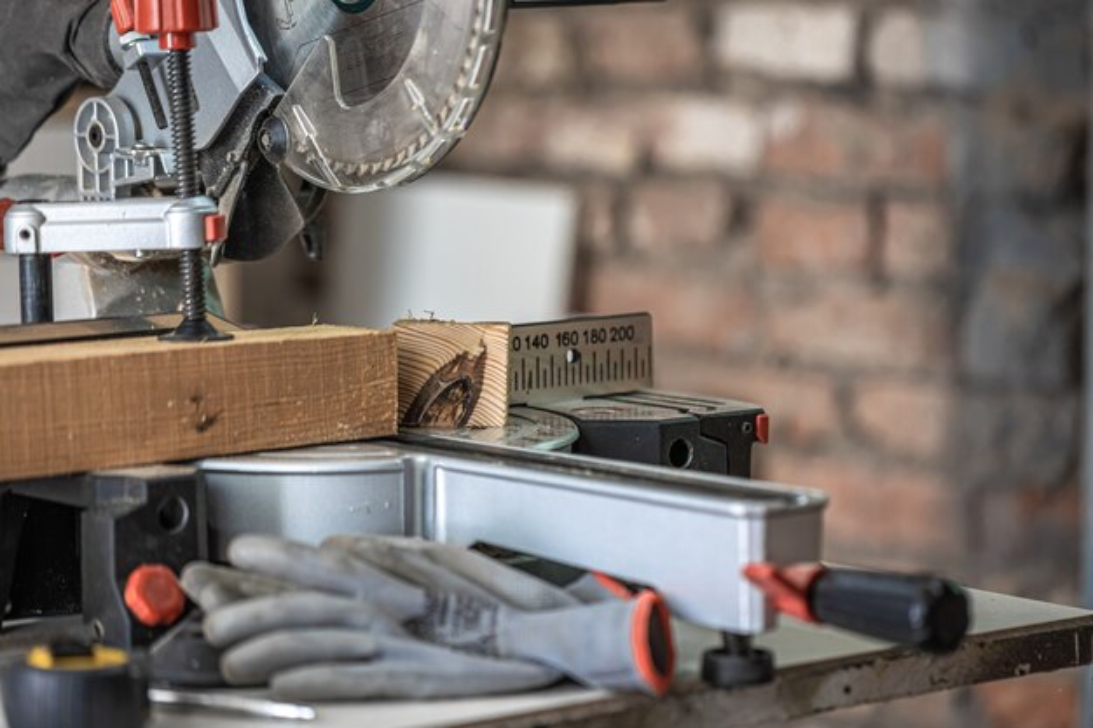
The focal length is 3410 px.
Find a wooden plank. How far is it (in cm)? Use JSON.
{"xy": [453, 374], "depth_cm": 202.1}
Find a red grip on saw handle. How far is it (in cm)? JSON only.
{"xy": [870, 603], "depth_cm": 170.4}
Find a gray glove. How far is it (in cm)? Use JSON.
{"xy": [425, 610], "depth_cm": 178.0}
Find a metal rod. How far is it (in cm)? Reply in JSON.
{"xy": [185, 191], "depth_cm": 196.3}
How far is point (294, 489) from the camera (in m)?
1.875
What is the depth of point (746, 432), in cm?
205.1
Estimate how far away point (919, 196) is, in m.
2.969
